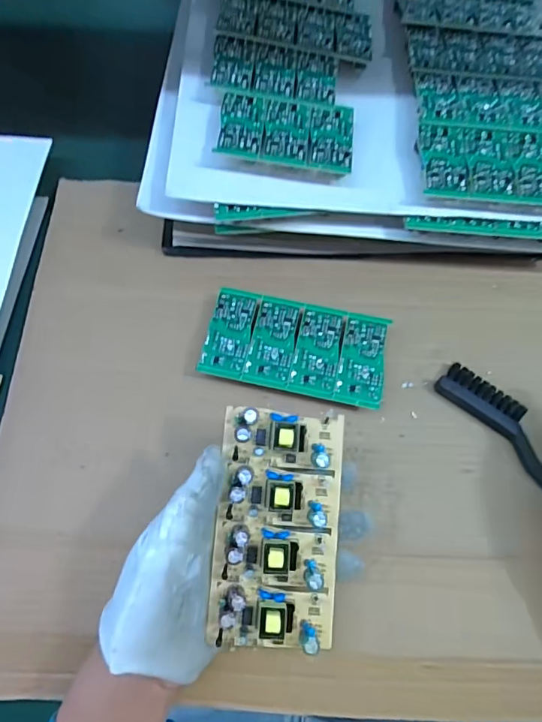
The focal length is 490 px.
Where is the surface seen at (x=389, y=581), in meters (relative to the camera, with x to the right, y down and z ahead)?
(0.080, 0.147, 0.327)

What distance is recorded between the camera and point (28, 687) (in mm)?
313

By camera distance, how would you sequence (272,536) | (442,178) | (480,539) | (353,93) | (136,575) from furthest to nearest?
(353,93) → (442,178) → (480,539) → (272,536) → (136,575)

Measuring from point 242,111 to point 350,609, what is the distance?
0.366 meters

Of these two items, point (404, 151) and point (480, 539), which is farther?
point (404, 151)

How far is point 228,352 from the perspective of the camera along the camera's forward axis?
36.9 cm

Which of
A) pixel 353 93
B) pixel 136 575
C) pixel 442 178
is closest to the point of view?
pixel 136 575

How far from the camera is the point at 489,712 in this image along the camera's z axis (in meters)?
0.301

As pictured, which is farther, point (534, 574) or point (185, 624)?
point (534, 574)

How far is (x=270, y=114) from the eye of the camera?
375mm

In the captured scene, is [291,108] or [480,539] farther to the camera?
[291,108]

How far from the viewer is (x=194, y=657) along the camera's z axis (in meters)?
0.272

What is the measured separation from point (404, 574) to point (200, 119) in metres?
0.368

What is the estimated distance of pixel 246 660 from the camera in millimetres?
318

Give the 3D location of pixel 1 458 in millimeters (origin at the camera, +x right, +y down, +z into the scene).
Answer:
(-192, 69, 349)

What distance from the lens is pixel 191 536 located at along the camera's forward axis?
26.1 centimetres

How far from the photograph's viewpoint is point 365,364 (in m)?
0.365

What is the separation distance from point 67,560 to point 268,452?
0.160 metres

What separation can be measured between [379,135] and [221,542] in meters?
0.332

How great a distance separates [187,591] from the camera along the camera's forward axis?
0.260 metres

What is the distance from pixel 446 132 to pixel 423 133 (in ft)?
0.058

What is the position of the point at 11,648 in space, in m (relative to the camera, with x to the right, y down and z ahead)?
(-0.167, 0.185, 0.315)

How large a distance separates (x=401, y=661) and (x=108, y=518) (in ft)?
0.703
